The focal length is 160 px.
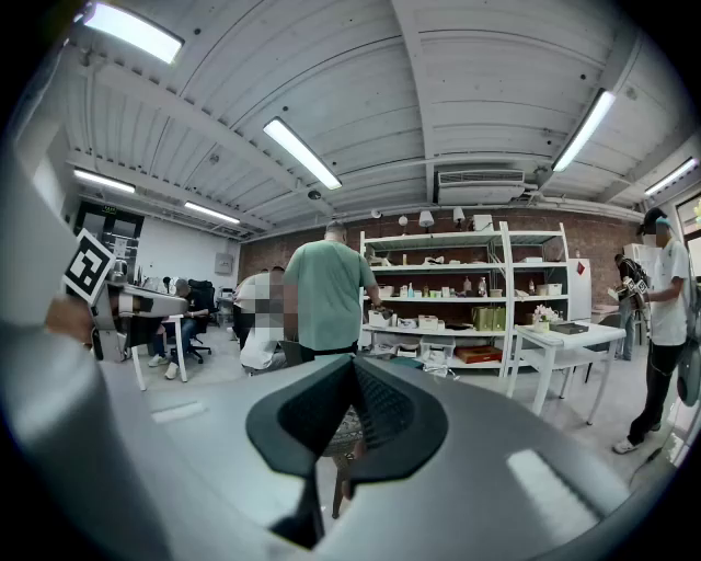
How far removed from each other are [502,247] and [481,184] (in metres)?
1.016

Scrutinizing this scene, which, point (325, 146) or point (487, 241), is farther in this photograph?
point (487, 241)

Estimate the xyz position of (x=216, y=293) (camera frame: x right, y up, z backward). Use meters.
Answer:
(-4.227, -0.483, -4.256)

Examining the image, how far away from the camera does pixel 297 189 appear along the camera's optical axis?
2.385m

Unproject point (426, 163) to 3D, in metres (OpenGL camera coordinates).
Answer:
(0.917, 1.422, -1.732)

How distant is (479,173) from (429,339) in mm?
2324

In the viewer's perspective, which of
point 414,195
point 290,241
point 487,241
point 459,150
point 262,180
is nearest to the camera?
point 459,150

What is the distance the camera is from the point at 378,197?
2.956 meters

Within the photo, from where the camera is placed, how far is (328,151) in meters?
1.814

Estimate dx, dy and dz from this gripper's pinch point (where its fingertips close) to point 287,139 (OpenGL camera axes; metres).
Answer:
(-0.616, 1.363, -1.137)

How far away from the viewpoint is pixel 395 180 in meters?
2.383

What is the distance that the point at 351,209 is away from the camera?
340.8 centimetres

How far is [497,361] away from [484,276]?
4.038 feet

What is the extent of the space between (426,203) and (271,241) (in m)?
3.849

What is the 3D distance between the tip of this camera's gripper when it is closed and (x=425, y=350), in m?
2.157

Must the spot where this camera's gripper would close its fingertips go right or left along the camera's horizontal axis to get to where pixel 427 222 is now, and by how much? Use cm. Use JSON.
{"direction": "right", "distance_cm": 103.4}

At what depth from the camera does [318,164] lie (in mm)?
1627

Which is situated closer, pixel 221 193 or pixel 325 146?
pixel 325 146

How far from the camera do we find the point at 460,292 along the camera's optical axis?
2299mm

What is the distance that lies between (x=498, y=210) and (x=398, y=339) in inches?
107.59

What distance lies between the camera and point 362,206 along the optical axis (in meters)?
3.297

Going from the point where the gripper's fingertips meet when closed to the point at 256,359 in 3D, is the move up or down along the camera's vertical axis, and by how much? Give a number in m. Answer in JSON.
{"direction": "down", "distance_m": 0.757}

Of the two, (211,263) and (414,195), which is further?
(211,263)

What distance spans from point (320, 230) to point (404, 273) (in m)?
2.042

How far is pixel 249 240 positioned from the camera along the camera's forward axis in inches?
174.03

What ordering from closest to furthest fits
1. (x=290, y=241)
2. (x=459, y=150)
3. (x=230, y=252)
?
1. (x=459, y=150)
2. (x=290, y=241)
3. (x=230, y=252)

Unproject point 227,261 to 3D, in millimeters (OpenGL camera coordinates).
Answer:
(-4036, 519, -4557)
